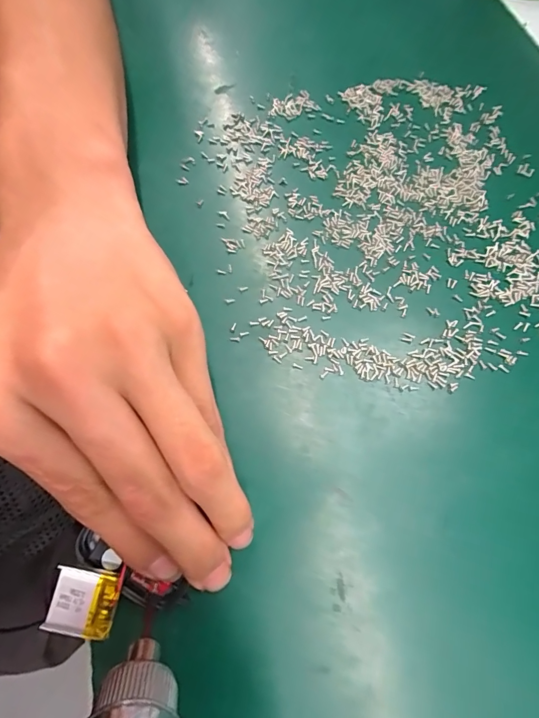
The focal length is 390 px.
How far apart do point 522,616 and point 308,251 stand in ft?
1.808

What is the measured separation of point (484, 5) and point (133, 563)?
1.311 ft

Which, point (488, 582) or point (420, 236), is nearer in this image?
point (420, 236)

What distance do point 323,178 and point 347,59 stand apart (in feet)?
0.790

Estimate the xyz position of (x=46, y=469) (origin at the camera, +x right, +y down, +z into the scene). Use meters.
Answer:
(-0.064, 0.031, 0.115)

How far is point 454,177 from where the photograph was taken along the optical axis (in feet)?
0.640

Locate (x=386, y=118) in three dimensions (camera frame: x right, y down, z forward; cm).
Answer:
(6.7, -13.9, 20.8)

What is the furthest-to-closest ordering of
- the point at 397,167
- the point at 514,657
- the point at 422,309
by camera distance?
the point at 514,657
the point at 397,167
the point at 422,309

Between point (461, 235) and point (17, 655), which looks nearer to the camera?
point (461, 235)

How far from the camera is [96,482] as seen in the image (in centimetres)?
12.2

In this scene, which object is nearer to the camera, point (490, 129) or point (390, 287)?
point (390, 287)

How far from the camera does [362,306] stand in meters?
0.179

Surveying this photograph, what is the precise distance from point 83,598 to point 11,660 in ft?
0.823

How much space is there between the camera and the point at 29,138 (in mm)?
140

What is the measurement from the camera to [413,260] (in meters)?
0.184

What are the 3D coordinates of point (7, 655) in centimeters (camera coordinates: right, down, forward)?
(-18.7, 20.9, 30.0)

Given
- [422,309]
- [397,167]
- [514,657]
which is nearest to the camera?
[422,309]

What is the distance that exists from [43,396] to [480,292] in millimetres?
178

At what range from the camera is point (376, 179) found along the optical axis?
198 mm

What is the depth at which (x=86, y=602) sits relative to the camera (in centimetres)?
13.5

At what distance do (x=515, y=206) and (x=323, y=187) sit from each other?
0.319 ft

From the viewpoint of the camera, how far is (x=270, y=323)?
0.179 m

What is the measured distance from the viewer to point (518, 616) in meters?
0.495
